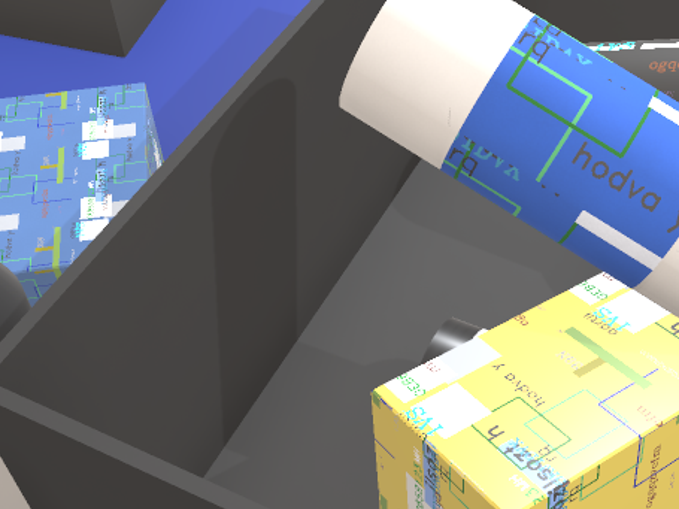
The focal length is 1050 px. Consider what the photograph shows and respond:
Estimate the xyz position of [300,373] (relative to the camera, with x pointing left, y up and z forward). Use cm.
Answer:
(1.8, -5.7, 50.9)

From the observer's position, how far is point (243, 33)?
69.2 cm

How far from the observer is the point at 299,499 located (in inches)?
18.31

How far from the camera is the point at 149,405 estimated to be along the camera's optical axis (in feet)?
1.334

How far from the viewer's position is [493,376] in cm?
34.6

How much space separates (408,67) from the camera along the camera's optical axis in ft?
1.075

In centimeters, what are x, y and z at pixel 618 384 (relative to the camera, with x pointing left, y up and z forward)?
(-9.1, -4.2, 33.8)

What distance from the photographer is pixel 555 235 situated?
34.1cm

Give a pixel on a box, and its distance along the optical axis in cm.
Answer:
[596,436], 31.9 cm

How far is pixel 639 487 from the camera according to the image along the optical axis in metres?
0.333

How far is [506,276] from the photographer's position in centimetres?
54.2
